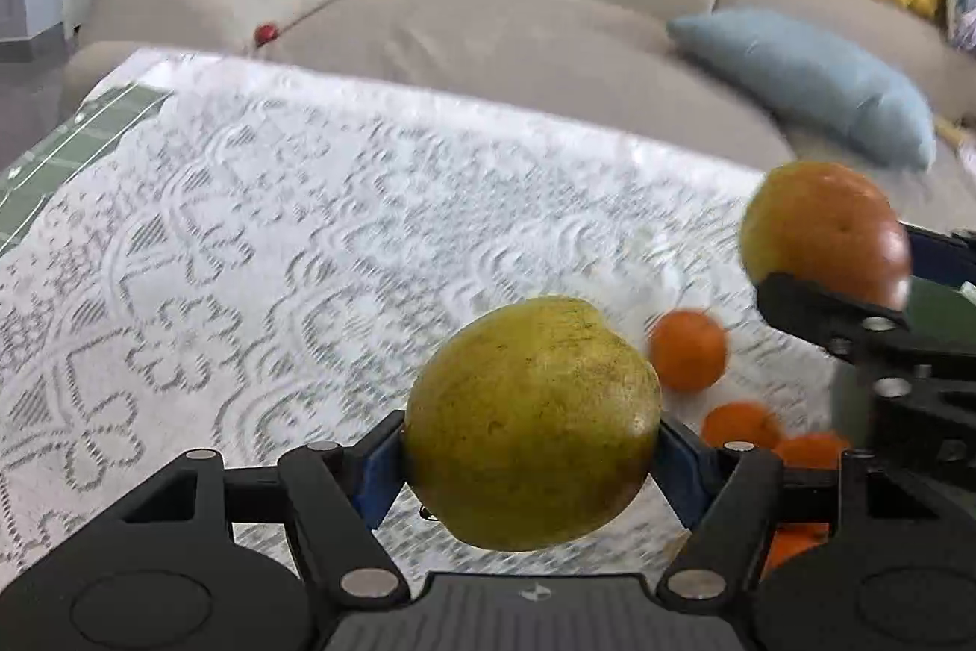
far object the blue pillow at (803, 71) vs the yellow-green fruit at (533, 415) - The blue pillow
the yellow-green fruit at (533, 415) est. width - 59 mm
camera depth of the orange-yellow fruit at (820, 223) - 158 mm
